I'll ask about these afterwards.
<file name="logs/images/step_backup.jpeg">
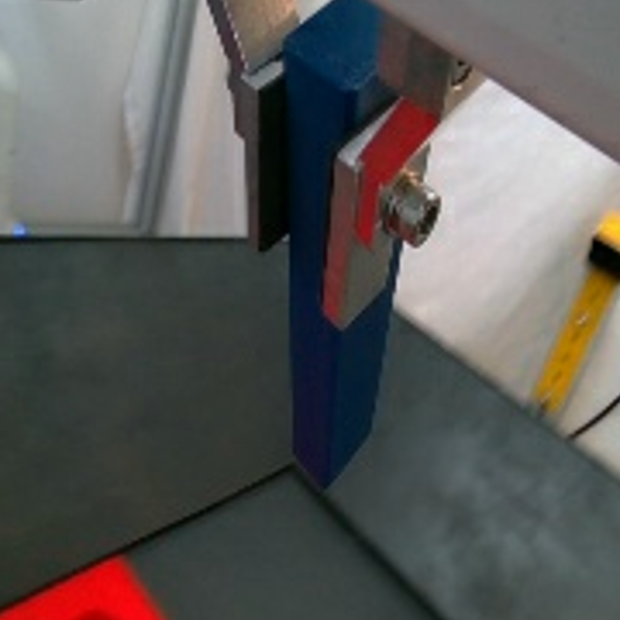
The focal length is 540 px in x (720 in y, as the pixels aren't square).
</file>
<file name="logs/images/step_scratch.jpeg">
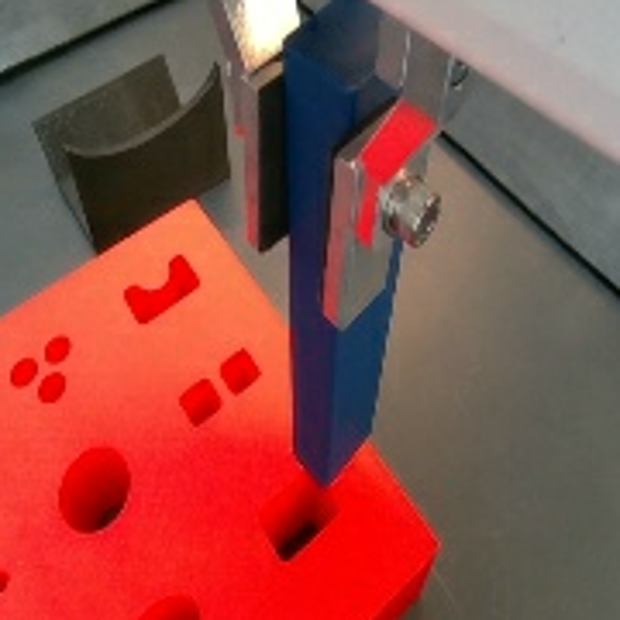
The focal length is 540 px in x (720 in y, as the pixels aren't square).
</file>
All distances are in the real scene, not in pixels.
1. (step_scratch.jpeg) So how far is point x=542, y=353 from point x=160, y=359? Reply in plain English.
The vector from point x=542, y=353 to point x=160, y=359 has a length of 25 cm.
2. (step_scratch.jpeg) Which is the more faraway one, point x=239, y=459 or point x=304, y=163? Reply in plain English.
Between point x=239, y=459 and point x=304, y=163, the greater distance from the camera belongs to point x=239, y=459.
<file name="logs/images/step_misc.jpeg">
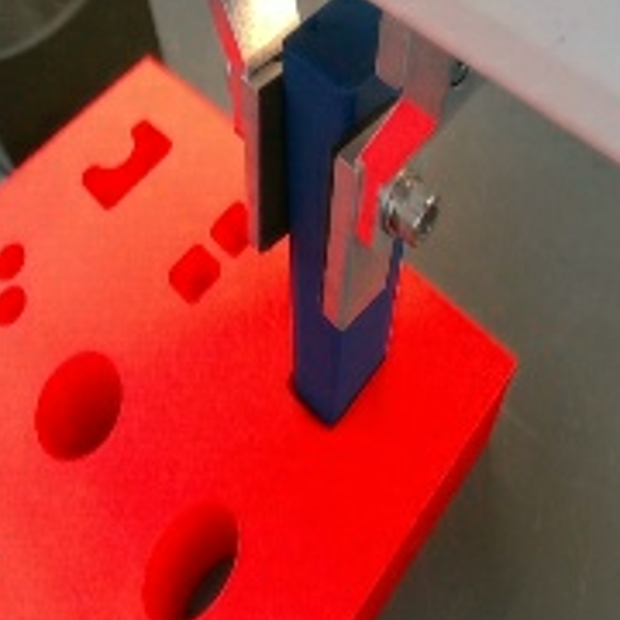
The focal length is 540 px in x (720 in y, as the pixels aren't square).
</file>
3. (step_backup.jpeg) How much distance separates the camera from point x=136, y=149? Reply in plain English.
Point x=136, y=149 appears at a camera distance of 105 cm.
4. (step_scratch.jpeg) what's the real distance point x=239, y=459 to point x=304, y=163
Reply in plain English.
The direct distance between point x=239, y=459 and point x=304, y=163 works out to 16 cm.
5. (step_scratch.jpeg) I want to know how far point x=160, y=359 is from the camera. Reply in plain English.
Seen from the camera, point x=160, y=359 lies at a depth of 30 cm.
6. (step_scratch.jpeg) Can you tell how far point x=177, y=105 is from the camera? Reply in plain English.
Point x=177, y=105 sits 48 cm from the camera.
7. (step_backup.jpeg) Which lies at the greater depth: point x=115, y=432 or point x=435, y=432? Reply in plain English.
Of point x=115, y=432 and point x=435, y=432, the more remote from the camera is point x=435, y=432.
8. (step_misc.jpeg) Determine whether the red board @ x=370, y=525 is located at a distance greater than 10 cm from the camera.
yep
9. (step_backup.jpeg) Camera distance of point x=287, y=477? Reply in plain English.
The depth at point x=287, y=477 is 63 cm.
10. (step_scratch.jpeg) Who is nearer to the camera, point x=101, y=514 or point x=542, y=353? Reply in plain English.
Of point x=101, y=514 and point x=542, y=353, nearest the camera position is point x=101, y=514.
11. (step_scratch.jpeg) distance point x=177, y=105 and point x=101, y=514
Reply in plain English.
The direct distance between point x=177, y=105 and point x=101, y=514 works out to 30 cm.
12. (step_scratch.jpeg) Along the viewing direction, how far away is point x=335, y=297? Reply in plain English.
By my estimate, point x=335, y=297 is 13 cm from the camera.
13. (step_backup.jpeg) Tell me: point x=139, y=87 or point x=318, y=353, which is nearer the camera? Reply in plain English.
Out of point x=139, y=87 and point x=318, y=353, closest to the camera is point x=318, y=353.
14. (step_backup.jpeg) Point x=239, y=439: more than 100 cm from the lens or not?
nope
